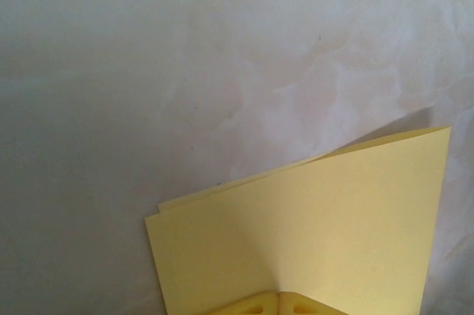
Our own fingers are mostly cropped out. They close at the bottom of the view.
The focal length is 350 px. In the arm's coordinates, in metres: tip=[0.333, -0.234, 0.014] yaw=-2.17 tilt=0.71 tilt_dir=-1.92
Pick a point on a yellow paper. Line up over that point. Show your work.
Yellow paper: pixel (334, 228)
Where the gripper would land: (275, 308)
Gap right in the picture ≈ 0.020 m
Gap up in the picture ≈ 0.019 m
Picture right, in the arm's axes = (cos(yaw), sin(yaw)) = (cos(-2.17), sin(-2.17)) = (-0.564, -0.826)
Picture up, in the arm's axes = (-sin(yaw), cos(yaw)) = (0.826, -0.564)
Move = gap right × picture right + gap up × picture up = 0.020 × (-0.564, -0.826) + 0.019 × (0.826, -0.564) = (0.004, -0.027) m
New position = tip + move = (0.333, -0.234) + (0.004, -0.027) = (0.337, -0.261) m
Distance to move = √(0.004² + (-0.027)²) = 0.027 m
Lined up already (within 0.02 m)? 0.027 ≥ 0.02, so no
